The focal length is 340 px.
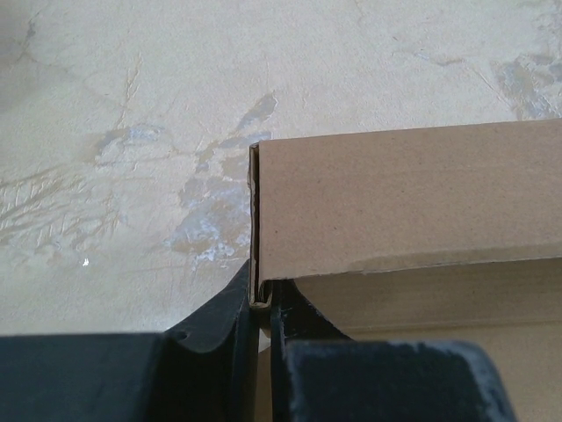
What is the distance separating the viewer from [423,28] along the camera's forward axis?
0.24 metres

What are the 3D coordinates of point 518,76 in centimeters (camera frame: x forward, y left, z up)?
(22.4, -15.3, 9.0)

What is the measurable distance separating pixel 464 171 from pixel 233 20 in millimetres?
220

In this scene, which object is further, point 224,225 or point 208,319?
point 224,225

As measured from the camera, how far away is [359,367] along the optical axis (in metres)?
0.03

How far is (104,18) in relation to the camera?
25.4 centimetres

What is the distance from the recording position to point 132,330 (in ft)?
0.58

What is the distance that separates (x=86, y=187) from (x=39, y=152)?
4.3 cm

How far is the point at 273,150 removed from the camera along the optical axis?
10.4 cm

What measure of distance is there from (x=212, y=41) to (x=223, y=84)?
0.131ft

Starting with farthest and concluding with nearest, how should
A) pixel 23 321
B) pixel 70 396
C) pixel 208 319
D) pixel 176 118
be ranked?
pixel 176 118 → pixel 23 321 → pixel 208 319 → pixel 70 396

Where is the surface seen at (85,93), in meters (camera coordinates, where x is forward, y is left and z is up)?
(0.230, 0.137, 0.082)

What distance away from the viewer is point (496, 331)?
0.17 metres

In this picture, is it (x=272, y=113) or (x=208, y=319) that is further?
(x=272, y=113)

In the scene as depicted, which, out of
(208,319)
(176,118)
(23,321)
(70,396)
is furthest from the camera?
(176,118)

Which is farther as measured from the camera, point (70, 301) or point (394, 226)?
point (70, 301)

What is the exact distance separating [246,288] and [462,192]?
0.227 feet

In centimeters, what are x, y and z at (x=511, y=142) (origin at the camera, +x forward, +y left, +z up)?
(10.1, -6.7, 2.1)

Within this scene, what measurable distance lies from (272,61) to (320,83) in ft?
0.12

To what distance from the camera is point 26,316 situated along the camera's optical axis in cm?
18.0

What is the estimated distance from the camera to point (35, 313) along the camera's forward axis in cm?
18.1

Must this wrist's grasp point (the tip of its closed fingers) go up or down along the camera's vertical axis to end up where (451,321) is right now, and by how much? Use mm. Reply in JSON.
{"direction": "down", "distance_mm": 32}

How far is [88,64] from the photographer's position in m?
0.24

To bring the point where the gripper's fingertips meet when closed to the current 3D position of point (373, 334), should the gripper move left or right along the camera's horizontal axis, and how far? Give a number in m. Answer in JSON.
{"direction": "right", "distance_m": 0.053}

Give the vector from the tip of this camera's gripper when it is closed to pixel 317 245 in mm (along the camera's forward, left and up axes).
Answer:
(-61, -16, 16)

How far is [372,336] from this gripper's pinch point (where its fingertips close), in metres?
0.07

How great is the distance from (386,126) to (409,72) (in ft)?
0.15
